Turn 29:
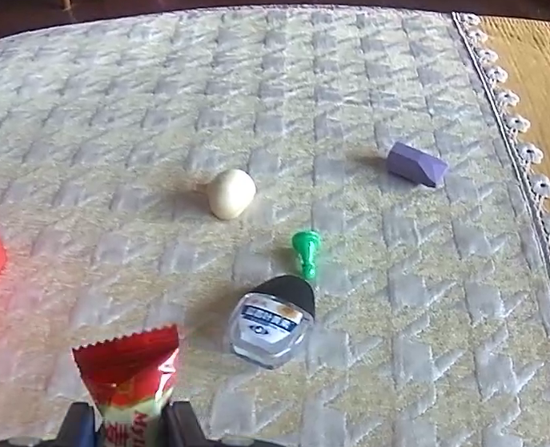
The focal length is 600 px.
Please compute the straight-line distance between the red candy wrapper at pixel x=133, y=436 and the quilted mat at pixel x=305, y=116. I get 33.6 cm.
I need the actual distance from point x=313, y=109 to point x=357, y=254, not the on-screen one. Roughly 14.6 cm in a straight line.
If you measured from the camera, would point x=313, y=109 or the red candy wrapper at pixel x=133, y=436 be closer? Should be the red candy wrapper at pixel x=133, y=436.
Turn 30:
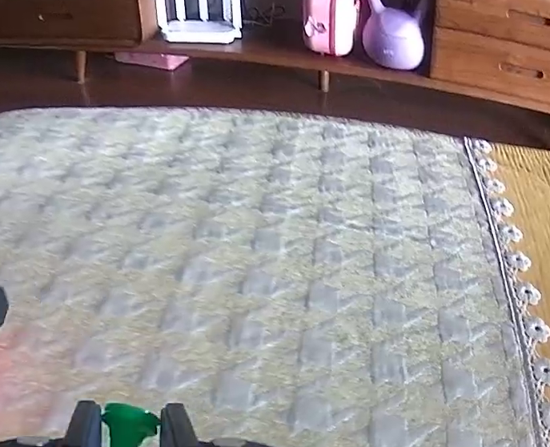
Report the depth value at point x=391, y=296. It's 38.8 cm away.
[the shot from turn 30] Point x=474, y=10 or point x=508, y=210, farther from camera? Probably point x=474, y=10.
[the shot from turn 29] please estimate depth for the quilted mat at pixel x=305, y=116 43.7 cm from the camera.
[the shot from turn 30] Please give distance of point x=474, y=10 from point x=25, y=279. Just about 137.4 cm.
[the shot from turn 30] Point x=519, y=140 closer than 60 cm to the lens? no
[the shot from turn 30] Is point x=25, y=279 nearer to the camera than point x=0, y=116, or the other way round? Point x=25, y=279 is in front.
